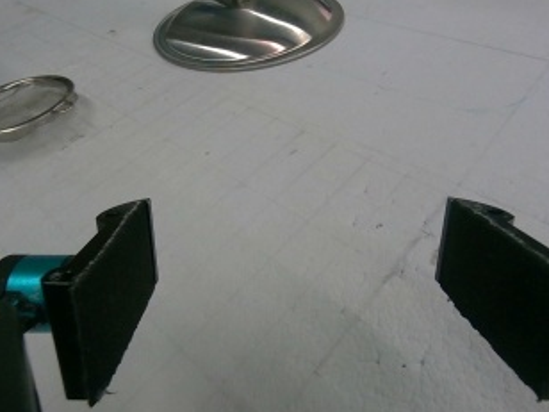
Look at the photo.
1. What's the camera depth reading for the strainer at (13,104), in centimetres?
25.0 cm from the camera.
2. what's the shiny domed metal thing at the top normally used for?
It looks like a lid, normally used to cover a pot or pan.
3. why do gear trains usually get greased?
Grease cuts friction and wear where the gear teeth mesh.
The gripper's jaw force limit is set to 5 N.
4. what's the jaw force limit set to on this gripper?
The jaw force limit is set to 5 N.
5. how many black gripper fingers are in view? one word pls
Two
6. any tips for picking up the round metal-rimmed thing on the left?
Grip it gently by its rim so the thin metal doesn't bend.
